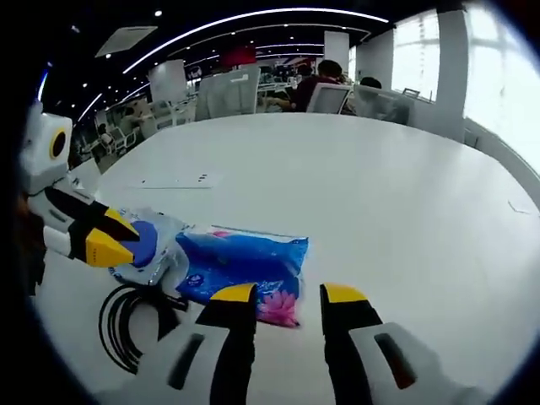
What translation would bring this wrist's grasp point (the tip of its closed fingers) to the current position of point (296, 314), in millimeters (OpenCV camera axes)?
(1, 52, 25)

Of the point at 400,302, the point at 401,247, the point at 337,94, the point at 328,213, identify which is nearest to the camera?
the point at 400,302

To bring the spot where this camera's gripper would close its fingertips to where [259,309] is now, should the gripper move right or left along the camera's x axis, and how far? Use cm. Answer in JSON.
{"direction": "left", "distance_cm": 3.4}

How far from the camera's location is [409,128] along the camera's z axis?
0.71m

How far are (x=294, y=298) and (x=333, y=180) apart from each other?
0.23 m

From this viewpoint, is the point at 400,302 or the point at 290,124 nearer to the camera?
the point at 400,302

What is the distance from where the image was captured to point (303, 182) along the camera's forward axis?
0.32 m

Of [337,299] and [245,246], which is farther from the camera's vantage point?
[245,246]

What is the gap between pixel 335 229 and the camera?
23.5cm

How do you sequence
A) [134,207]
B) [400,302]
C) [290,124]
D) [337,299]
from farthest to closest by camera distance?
[290,124]
[134,207]
[400,302]
[337,299]

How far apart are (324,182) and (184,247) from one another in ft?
0.83

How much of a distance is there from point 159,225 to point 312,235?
238 mm

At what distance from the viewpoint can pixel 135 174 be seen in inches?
16.49

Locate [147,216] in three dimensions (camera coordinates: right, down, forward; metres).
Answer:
(-0.244, 0.019, 0.248)

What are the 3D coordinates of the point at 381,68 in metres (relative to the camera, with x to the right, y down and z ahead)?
(2.336, -3.275, 2.809)

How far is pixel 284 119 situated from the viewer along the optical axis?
69.6 centimetres

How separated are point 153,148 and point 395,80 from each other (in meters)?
4.25

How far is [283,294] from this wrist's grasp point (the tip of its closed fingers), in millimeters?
39

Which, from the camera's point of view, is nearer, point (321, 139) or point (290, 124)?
point (321, 139)

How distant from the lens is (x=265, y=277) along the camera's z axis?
160mm

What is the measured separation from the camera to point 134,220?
24.1 centimetres

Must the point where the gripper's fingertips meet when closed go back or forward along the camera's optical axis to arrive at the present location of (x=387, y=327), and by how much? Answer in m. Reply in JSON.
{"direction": "back", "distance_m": 0.075}

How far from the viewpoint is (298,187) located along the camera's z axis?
30.8 cm

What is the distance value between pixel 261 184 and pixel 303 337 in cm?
25.5

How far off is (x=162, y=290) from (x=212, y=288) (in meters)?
0.07

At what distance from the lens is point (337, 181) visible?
1.048 feet

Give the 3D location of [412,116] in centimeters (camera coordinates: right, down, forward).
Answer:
(81.3, -56.4, 80.5)
